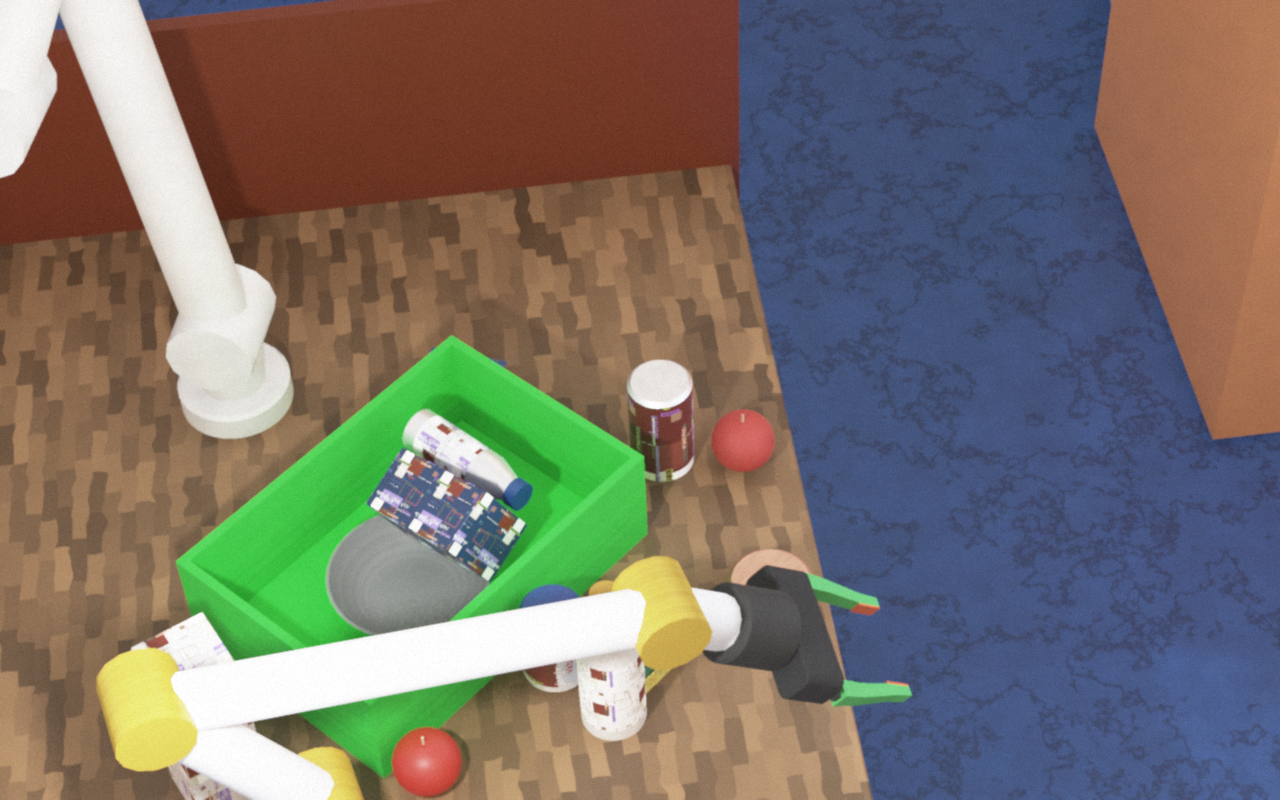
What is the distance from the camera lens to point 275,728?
233.2 cm

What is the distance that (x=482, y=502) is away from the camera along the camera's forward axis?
91.66 inches

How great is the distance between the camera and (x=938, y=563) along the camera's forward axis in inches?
129.46

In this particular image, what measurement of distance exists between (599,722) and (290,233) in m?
0.787

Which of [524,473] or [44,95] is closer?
[44,95]

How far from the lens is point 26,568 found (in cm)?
247.3

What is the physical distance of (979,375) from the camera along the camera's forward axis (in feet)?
11.529

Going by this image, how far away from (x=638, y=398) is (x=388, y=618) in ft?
1.082

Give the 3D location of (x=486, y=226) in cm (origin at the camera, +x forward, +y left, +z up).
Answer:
(278.4, 17.5, 19.8)

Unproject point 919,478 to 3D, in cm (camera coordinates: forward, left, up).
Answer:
(338.9, -38.8, -10.9)

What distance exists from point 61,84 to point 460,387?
55.3 centimetres

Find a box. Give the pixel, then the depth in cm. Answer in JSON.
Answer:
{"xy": [446, 514], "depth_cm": 233.5}

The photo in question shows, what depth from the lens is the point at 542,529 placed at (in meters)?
2.481

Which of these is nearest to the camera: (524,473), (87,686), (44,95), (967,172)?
(44,95)

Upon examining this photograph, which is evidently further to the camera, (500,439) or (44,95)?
(500,439)

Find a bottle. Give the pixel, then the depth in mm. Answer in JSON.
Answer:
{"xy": [465, 458], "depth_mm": 2391}

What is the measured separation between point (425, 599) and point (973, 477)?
118.2 cm

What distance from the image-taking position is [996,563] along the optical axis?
3.285 m

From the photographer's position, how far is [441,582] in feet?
7.986
